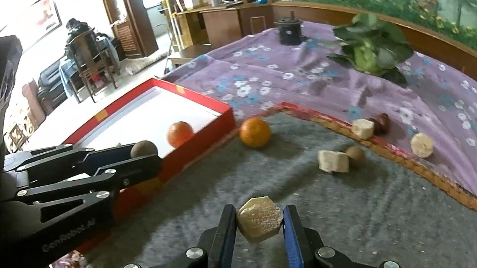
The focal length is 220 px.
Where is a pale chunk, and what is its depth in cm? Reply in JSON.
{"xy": [260, 218], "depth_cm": 11.3}
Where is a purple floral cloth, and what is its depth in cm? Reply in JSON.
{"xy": [254, 73], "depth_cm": 38.6}
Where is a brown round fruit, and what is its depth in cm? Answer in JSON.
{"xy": [143, 147], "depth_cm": 15.0}
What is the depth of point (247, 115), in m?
0.30
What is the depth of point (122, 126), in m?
0.32
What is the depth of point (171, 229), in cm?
18.4
